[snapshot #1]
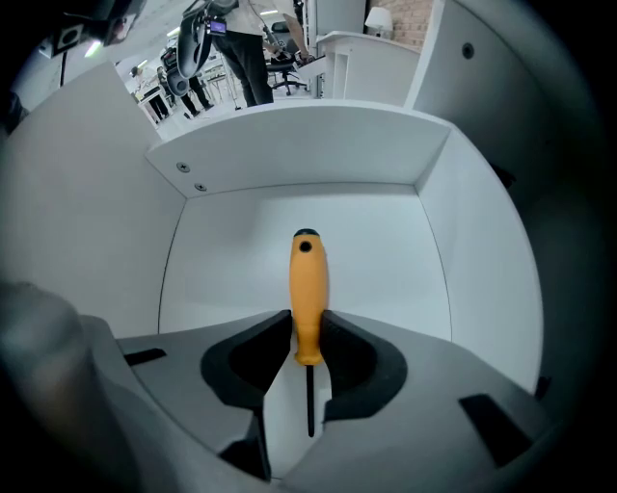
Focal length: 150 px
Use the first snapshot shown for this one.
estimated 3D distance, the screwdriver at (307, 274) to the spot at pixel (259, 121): 12.3 cm
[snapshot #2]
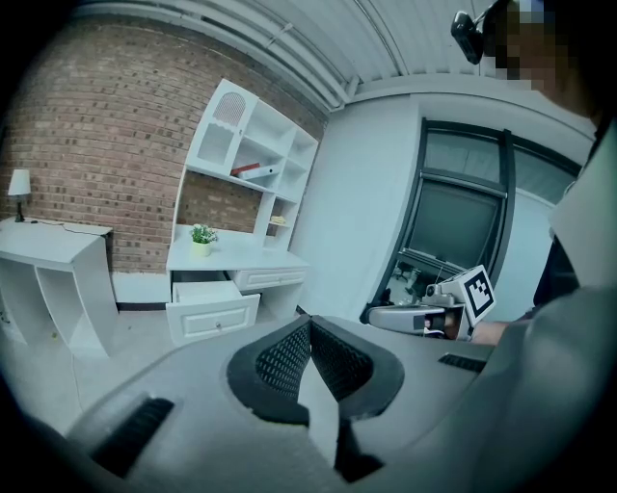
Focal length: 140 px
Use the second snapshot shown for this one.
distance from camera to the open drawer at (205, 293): 72.4 cm
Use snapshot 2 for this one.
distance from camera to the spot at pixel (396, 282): 137.4 cm
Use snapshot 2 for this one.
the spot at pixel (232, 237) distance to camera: 122.9 cm
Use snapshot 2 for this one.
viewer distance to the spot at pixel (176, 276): 74.6 cm
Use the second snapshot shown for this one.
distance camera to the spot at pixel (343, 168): 140.1 cm
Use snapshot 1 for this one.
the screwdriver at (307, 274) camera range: 10.4 cm
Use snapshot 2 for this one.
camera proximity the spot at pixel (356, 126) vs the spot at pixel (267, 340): the spot at pixel (267, 340)
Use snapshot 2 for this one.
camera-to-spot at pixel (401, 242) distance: 123.9 cm
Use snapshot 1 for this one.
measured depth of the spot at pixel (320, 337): 10.0 cm
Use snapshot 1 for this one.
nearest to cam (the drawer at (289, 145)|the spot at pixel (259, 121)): the spot at pixel (259, 121)
